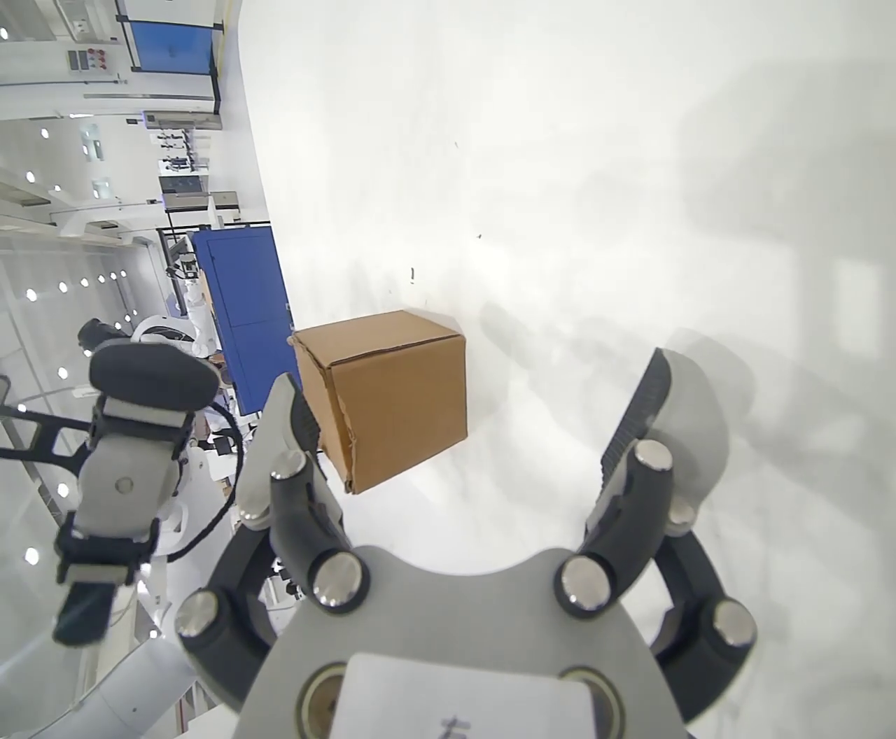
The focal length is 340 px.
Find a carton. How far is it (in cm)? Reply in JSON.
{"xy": [390, 400], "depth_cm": 18.5}
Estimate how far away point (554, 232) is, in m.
0.14
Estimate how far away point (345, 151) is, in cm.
27.5
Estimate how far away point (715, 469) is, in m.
0.08
